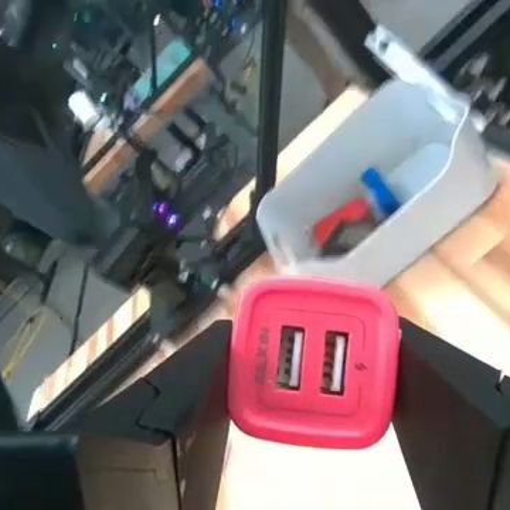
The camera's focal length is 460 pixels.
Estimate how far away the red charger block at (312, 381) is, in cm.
9.3
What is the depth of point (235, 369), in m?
0.095
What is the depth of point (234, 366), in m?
0.094
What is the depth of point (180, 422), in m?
0.062
